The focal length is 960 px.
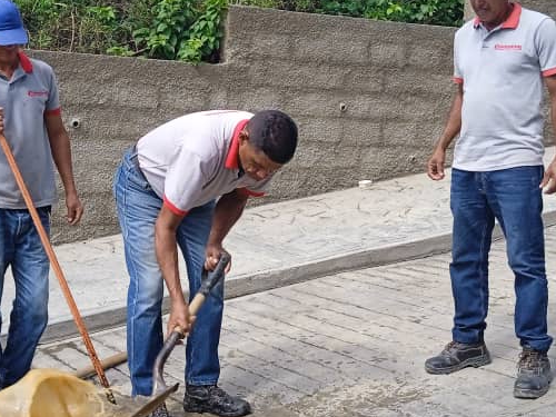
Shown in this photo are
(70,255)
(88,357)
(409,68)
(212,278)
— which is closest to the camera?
(212,278)

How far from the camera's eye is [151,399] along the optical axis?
3606mm

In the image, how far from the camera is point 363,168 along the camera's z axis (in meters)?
8.53

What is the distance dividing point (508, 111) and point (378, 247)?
2513 millimetres

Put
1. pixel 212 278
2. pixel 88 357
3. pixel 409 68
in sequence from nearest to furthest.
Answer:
pixel 212 278 < pixel 88 357 < pixel 409 68

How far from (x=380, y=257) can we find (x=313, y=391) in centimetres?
241

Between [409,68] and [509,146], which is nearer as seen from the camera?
[509,146]

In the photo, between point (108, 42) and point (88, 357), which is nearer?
point (88, 357)

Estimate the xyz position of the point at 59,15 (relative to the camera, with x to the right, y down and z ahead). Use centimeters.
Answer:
(-176, -156, 771)

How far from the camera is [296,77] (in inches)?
320

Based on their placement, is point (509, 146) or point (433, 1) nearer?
point (509, 146)

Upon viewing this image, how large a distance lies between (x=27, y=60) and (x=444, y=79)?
517 cm

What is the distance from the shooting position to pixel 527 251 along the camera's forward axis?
432cm

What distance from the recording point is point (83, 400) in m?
3.63

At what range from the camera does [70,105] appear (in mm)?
7155

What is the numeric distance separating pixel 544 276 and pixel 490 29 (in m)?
1.15

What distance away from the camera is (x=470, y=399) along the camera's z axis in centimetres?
428

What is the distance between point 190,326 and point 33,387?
2.22 feet

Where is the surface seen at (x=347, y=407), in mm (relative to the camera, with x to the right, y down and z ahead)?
(305, 876, 4268)

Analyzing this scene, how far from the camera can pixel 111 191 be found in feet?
24.2

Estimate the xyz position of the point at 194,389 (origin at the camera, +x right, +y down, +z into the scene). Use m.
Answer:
(-0.37, 0.79, 4.21)

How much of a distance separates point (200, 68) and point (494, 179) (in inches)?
150

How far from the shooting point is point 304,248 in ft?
22.5
